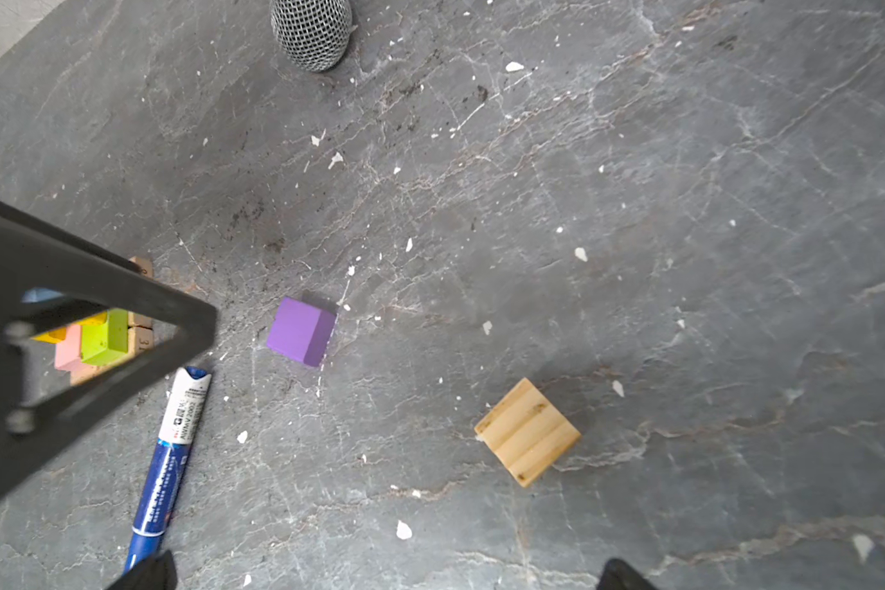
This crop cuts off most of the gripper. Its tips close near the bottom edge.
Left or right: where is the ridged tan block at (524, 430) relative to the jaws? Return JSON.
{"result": "right"}
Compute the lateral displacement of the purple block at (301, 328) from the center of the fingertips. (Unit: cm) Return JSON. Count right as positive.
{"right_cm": -4.3}
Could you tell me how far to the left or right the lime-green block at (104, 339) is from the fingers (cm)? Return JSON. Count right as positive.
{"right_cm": -18.7}
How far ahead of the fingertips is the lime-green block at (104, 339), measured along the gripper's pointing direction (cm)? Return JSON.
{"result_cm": 19.9}
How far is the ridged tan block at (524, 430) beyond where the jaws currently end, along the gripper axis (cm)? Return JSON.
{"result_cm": 7.5}
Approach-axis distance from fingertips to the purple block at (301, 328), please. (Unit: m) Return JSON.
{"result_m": 0.149}
